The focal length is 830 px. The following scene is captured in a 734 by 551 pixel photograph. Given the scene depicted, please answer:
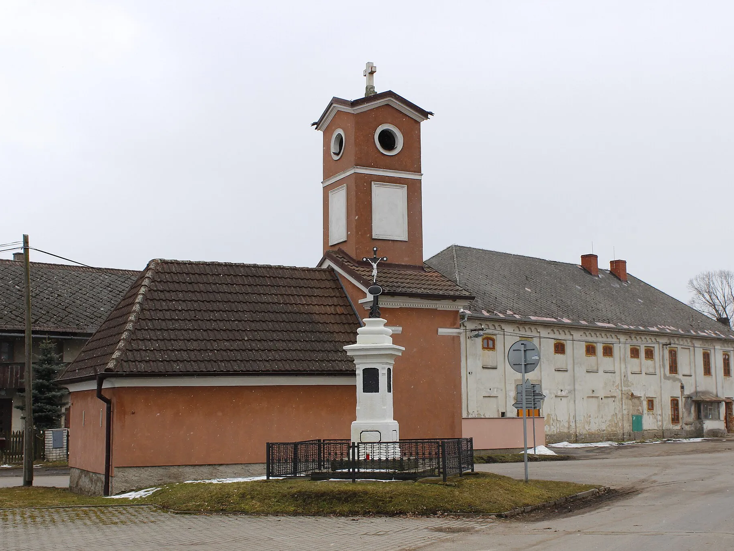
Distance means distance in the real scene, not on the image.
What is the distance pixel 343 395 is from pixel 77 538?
9.05 m

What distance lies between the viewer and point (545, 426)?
3745 cm

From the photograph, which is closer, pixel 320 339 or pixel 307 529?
pixel 307 529

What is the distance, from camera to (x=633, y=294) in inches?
1902

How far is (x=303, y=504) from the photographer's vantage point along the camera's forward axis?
1373 centimetres

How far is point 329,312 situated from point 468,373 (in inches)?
597

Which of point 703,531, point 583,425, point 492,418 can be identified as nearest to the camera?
point 703,531

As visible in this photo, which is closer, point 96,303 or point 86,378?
point 86,378

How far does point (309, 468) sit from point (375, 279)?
4.64 m

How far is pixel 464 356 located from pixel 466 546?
24926 mm

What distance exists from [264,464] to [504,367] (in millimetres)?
19844

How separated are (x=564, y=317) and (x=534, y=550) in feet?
103

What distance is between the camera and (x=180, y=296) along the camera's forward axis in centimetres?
2003

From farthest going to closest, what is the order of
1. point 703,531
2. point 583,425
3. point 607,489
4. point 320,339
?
1. point 583,425
2. point 320,339
3. point 607,489
4. point 703,531

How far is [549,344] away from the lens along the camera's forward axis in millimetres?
38973

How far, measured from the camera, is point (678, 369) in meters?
46.4

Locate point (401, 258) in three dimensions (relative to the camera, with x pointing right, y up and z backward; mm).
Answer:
(967, 474, -23135)

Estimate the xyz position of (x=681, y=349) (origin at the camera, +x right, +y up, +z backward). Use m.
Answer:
(17.90, -4.23, -46.91)

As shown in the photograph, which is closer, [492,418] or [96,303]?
[492,418]

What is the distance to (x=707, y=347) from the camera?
4896cm

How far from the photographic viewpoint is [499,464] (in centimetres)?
2589

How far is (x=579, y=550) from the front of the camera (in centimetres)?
967

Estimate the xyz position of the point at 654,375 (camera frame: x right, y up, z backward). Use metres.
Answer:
(15.53, -5.38, -44.49)
